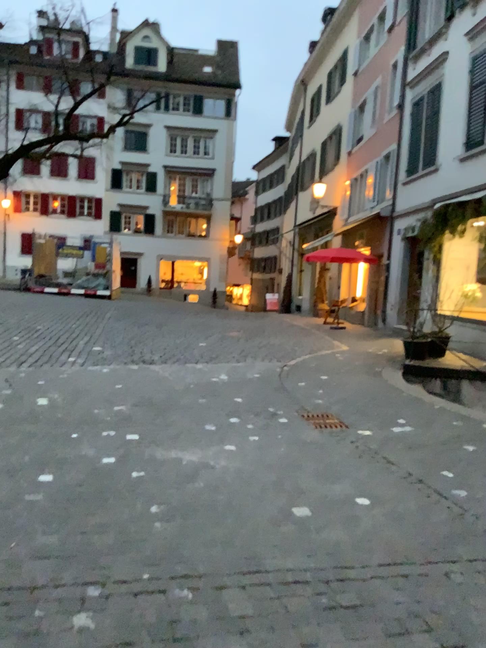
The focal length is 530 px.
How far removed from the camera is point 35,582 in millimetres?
2240

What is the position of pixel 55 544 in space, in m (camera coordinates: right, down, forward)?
(-0.90, 1.09, 2.56)

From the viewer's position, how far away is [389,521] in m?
3.15

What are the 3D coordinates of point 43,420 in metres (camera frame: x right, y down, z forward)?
(-1.70, 0.88, 4.54)

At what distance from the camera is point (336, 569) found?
255 cm

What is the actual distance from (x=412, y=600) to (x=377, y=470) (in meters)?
1.70

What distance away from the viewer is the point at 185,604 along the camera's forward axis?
7.11ft

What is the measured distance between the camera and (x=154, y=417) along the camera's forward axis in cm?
497

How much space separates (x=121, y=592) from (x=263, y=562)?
70 centimetres

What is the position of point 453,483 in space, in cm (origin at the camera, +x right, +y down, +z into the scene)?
(153, 121, 385)

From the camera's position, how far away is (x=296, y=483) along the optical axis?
3656 mm

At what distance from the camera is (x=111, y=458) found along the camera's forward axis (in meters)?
3.83

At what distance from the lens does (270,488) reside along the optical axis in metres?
3.52

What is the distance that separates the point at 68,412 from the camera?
4.82 metres

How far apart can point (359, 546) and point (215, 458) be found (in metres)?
1.50

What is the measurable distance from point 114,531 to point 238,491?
94cm
